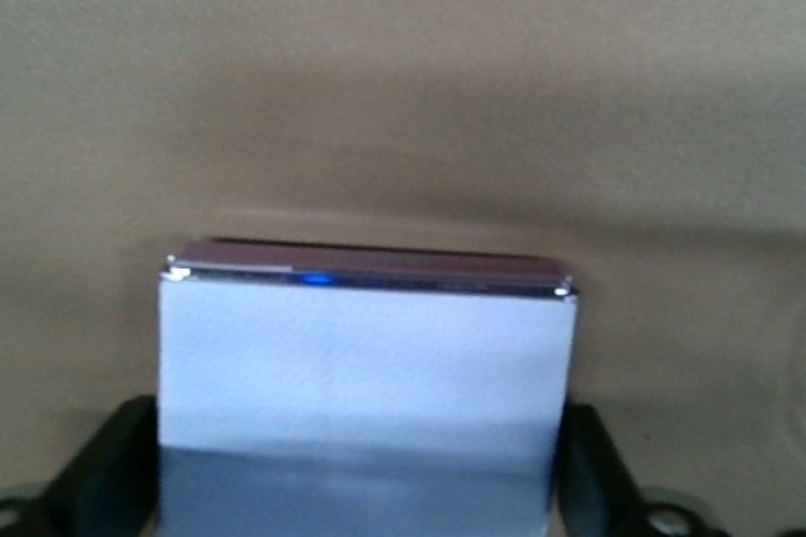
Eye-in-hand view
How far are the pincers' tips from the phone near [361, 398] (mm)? I'd put it at 37 mm.
